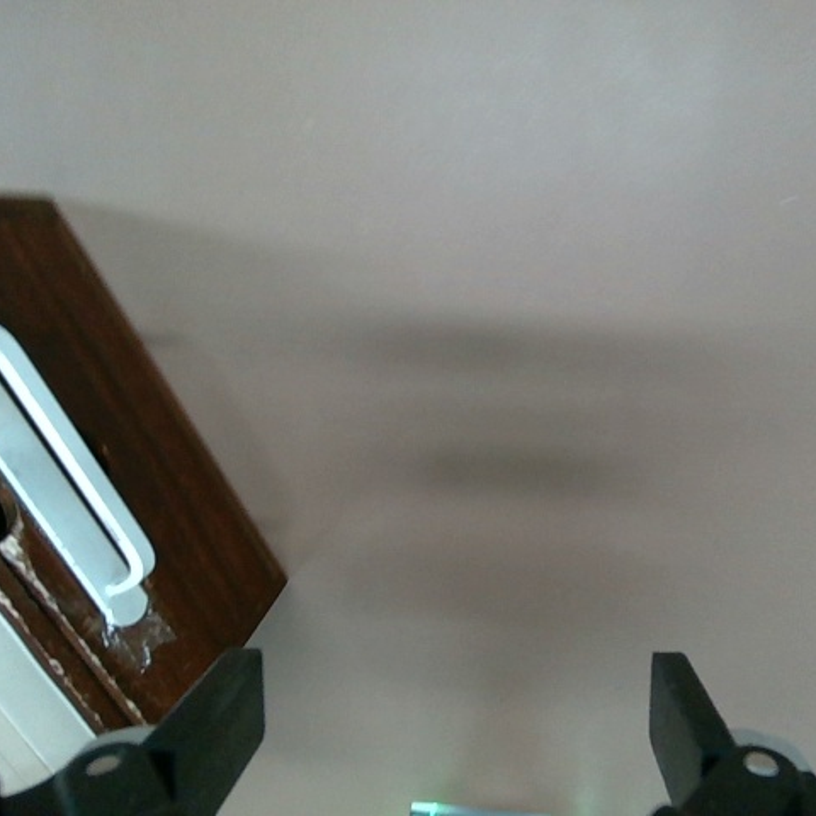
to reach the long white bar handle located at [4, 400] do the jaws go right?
No.
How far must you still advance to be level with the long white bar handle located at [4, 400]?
223 mm.
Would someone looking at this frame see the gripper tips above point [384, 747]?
Yes.
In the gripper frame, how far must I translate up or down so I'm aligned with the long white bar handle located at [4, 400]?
Up by 26 mm.
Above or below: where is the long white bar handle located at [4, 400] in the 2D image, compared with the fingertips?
Above.
